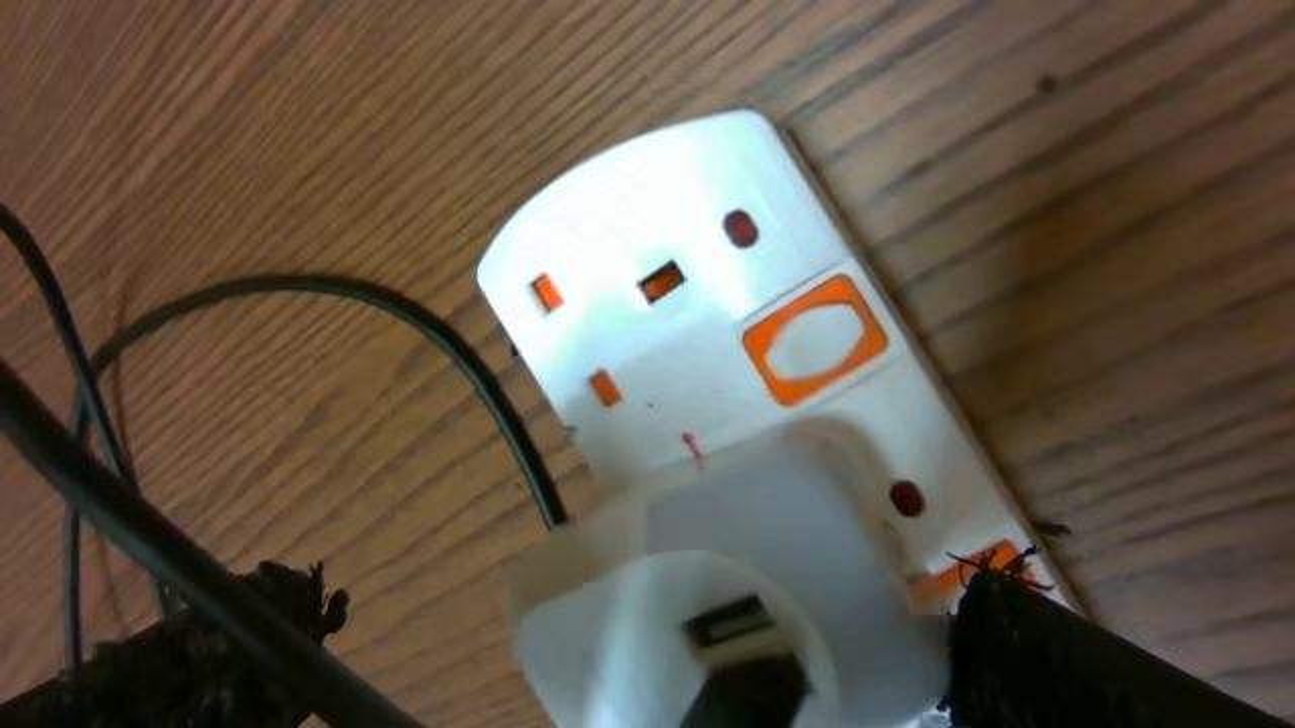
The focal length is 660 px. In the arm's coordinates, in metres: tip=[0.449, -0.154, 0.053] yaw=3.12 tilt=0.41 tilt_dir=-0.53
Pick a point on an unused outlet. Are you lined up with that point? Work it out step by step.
Unused outlet: pixel (658, 284)
Going straight down, the gripper lands at: (642, 598)
Offset right in the image ~ -0.011 m, ignoring height (the point only appears right of the landing spot because of the viewpoint)
Offset up in the image ~ 0.042 m
Image right, in the arm's axes = (cos(yaw), sin(yaw)) = (cos(3.12), sin(3.12)) = (-1.000, 0.022)
Image up, in the arm's axes = (-sin(yaw), cos(yaw)) = (-0.022, -1.000)
Move = offset right * image right + offset up * image up = -0.011 * (-1.000, 0.022) + 0.042 * (-0.022, -1.000) = (0.010, -0.042) m
Goal = tip + move = (0.449, -0.154) + (0.010, -0.042) = (0.459, -0.196) m
Distance to move = sqrt(0.010**2 + (-0.042)**2) = 0.043 m
Lined up (within 0.02 m)? 0.043 >= 0.02, so no
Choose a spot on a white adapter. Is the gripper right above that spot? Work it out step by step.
White adapter: pixel (707, 587)
Going straight down, the gripper lands at: (642, 598)
Offset right in the image ~ 0.009 m
Offset up in the image ~ 0.004 m
Image right, in the arm's axes = (cos(yaw), sin(yaw)) = (cos(3.12), sin(3.12)) = (-1.000, 0.022)
Image up, in the arm's axes = (-sin(yaw), cos(yaw)) = (-0.022, -1.000)
Move = offset right * image right + offset up * image up = 0.009 * (-1.000, 0.022) + 0.004 * (-0.022, -1.000) = (-0.009, -0.004) m
Goal = tip + move = (0.449, -0.154) + (-0.009, -0.004) = (0.440, -0.158) m
Distance to move = sqrt((-0.009)**2 + (-0.004)**2) = 0.010 m
Lined up (within 0.02 m)? 0.010 < 0.02, so yes
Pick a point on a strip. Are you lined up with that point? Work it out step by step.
Strip: pixel (648, 223)
Going straight down, the gripper lands at: (642, 598)
Offset right in the image ~ -0.012 m
Offset up in the image ~ 0.053 m
Image right, in the arm's axes = (cos(yaw), sin(yaw)) = (cos(3.12), sin(3.12)) = (-1.000, 0.022)
Image up, in the arm's axes = (-sin(yaw), cos(yaw)) = (-0.022, -1.000)
Move = offset right * image right + offset up * image up = -0.012 * (-1.000, 0.022) + 0.053 * (-0.022, -1.000) = (0.011, -0.053) m
Goal = tip + move = (0.449, -0.154) + (0.011, -0.053) = (0.460, -0.207) m
Distance to move = sqrt(0.011**2 + (-0.053)**2) = 0.054 m
Lined up (within 0.02 m)? 0.054 >= 0.02, so no
